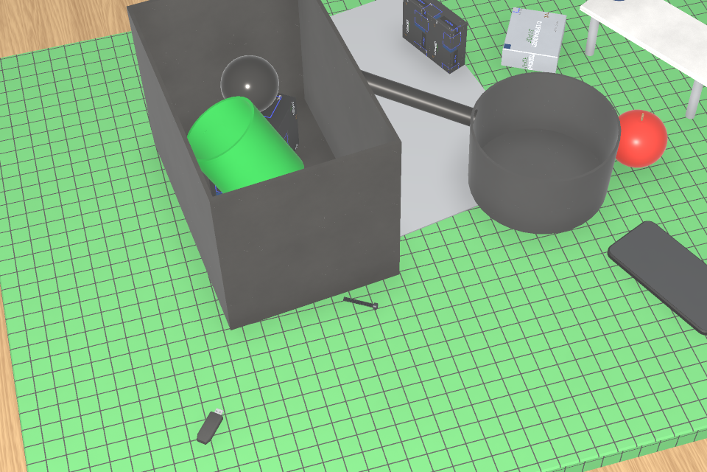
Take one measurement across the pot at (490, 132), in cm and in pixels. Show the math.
Real span ≈ 15.3 cm
Endpoints: (489, 217), (491, 86)
Apparent span = √((491 − 489)² + (217 − 86)²) = 131 px
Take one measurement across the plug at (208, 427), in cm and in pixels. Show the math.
Real span ≈ 4.1 cm
Endpoints: (200, 443), (219, 409)
Apparent span = √((219 − 200)² + (443 − 409)²) = 39 px
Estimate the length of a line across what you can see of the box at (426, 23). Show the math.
Real span ≈ 10.1 cm
Endpoints: (403, 5), (465, 53)
Apparent span = √((465 − 403)² + (53 − 5)²) = 78 px
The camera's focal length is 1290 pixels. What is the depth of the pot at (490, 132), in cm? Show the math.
Depth = focal length × real span ÷ apparent span = 1290 × 15.3 ÷ 131 = 150.7 cm
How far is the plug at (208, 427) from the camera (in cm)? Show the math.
Depth = focal length × real span ÷ apparent span = 1290 × 4.1 ÷ 39 = 135.6 cm
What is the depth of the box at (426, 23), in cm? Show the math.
Depth = focal length × real span ÷ apparent span = 1290 × 10.1 ÷ 78 = 167.0 cm
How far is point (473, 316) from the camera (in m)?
1.418
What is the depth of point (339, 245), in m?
1.371
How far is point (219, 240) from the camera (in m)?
1.288
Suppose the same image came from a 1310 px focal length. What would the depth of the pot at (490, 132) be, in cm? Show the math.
Depth = focal length × real span ÷ apparent span = 1310 × 15.3 ÷ 131 = 153.0 cm
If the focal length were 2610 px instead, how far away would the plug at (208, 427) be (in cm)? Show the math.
Depth = focal length × real span ÷ apparent span = 2610 × 4.1 ÷ 39 = 274.4 cm
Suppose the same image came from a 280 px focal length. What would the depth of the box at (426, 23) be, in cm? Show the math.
Depth = focal length × real span ÷ apparent span = 280 × 10.1 ÷ 78 = 36.3 cm
